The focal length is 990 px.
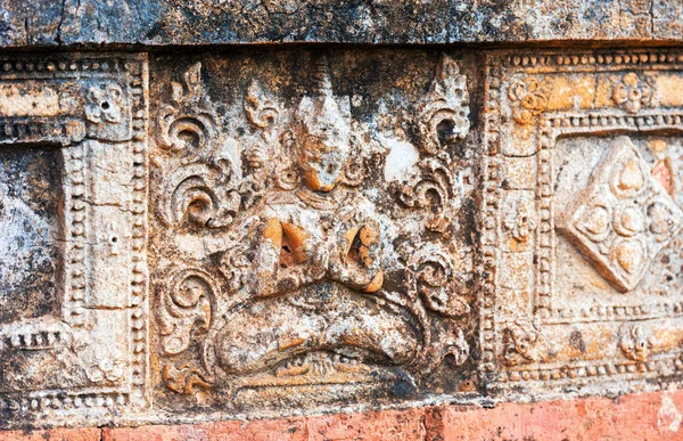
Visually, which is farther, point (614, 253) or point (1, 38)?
point (614, 253)

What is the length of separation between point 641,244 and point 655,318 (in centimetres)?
35

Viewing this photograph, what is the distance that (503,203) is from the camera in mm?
4191

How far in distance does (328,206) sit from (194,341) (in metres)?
0.77

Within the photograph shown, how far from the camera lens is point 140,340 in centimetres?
395

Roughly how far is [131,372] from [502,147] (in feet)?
5.82

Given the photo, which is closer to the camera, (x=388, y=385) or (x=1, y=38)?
(x=1, y=38)

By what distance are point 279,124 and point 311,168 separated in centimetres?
22

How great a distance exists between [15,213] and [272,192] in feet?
3.27

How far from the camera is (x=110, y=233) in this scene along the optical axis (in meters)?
3.84

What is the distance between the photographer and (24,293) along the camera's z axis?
3.86 meters

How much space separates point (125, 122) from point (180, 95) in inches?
9.2

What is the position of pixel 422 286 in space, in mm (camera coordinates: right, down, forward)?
(343, 278, 4188)

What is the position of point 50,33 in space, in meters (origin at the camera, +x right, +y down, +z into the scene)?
(-1.05, -0.68, 3.60)

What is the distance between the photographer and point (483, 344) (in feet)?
14.0

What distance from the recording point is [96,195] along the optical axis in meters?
3.81

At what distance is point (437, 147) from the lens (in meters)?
4.12

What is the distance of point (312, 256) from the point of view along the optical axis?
13.2ft

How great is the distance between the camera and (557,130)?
419 cm

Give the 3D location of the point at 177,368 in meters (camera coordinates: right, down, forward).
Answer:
(-0.66, 0.60, 4.01)
